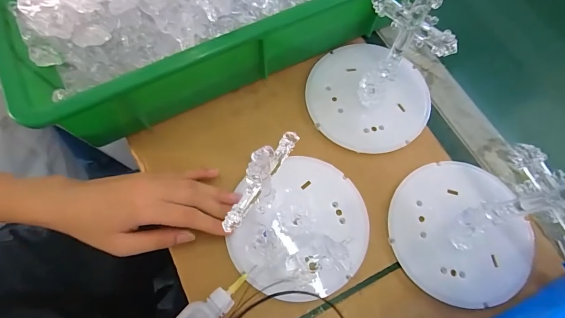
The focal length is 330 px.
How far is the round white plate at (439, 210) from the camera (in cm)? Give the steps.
Opposite edges: (462, 162), (463, 308)
Physical size ≈ 13.5 cm
Apparent size = sqrt((463 - 462)^2 + (308 - 162)^2) = 146 px
Depth = focal length * physical size / apparent size = 330 * 13.5 / 146 = 30.5 cm
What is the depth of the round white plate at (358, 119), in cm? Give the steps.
Opposite edges: (305, 99), (431, 99)
Physical size ≈ 13.4 cm
Apparent size = 431 - 305 = 126 px
Depth = focal length * physical size / apparent size = 330 * 13.4 / 126 = 35.1 cm
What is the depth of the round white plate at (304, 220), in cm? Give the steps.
Opposite edges: (343, 173), (257, 289)
Physical size ≈ 13.3 cm
Apparent size = sqrt((343 - 257)^2 + (289 - 173)^2) = 144 px
Depth = focal length * physical size / apparent size = 330 * 13.3 / 144 = 30.5 cm
